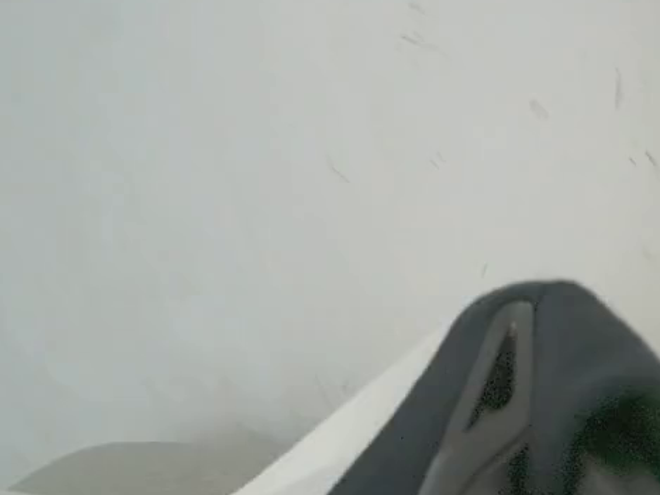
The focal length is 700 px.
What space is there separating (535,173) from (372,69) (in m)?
0.148

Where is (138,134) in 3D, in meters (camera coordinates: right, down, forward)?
(-0.172, -0.107, 0.731)

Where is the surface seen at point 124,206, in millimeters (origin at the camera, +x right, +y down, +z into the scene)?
(-201, -43, 803)

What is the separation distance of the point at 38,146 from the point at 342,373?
1.278 ft

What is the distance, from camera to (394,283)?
2.120 ft

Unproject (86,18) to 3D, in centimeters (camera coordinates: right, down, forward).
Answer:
(-20.2, -19.8, 68.1)

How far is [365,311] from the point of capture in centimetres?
68.5

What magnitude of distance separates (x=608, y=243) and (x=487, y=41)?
176 mm

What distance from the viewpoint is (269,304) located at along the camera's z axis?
758 mm

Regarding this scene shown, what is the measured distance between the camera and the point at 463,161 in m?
0.538

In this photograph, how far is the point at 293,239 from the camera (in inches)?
27.20

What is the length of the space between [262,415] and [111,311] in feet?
0.703

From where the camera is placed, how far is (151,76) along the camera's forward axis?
67.9 centimetres

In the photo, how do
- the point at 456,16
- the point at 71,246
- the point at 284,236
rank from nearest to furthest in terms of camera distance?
the point at 456,16
the point at 284,236
the point at 71,246

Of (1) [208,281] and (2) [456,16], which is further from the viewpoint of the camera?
(1) [208,281]

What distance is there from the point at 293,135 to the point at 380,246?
4.70 inches

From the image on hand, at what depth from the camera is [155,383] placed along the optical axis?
3.106ft

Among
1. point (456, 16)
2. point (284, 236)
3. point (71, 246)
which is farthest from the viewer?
point (71, 246)

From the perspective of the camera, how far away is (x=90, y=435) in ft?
3.605

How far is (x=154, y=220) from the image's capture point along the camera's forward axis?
0.787 meters

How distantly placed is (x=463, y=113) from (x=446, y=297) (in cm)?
17.9

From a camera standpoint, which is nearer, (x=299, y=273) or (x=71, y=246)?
(x=299, y=273)
